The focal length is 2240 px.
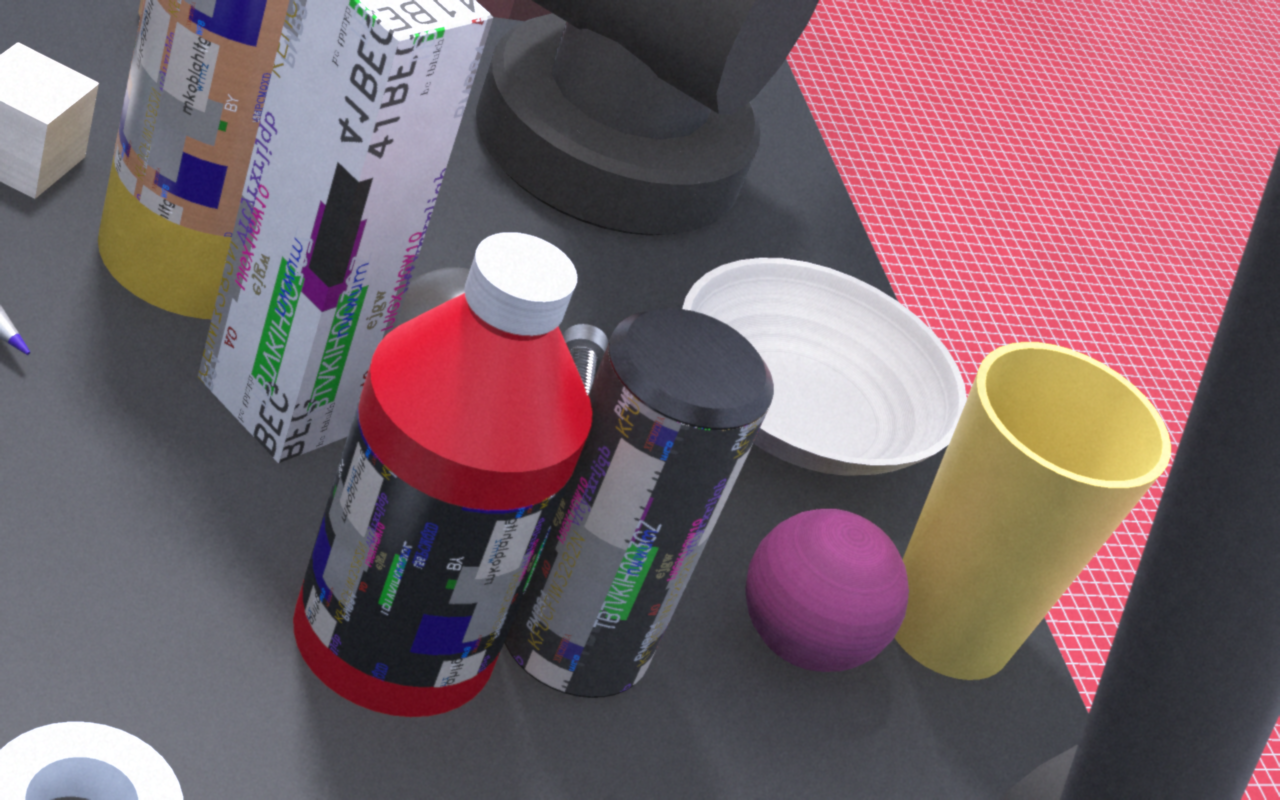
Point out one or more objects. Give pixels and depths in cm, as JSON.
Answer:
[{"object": "cup", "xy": [1022, 505], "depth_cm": 74.7}, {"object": "block", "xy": [41, 119], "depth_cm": 82.8}]

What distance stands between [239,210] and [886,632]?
262mm

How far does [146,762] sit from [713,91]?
1.245 feet

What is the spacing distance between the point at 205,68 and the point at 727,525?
252mm

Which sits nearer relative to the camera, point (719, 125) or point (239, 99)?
point (239, 99)

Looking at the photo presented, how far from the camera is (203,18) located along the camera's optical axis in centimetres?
74.8

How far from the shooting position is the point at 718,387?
2.209 feet

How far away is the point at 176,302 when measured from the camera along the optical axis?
2.701ft

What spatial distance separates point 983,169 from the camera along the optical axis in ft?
8.770

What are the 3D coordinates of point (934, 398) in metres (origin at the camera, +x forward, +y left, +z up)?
(0.897, -0.118, 0.001)

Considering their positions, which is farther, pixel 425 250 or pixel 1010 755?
pixel 425 250

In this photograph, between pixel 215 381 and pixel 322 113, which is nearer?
pixel 322 113

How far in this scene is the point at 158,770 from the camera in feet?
2.133

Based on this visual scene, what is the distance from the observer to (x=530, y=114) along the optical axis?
3.061ft

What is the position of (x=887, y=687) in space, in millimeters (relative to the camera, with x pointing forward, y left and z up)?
(797, -88, -102)

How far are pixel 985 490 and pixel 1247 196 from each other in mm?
2187

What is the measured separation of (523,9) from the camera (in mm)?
1850

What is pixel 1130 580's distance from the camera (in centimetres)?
218.5
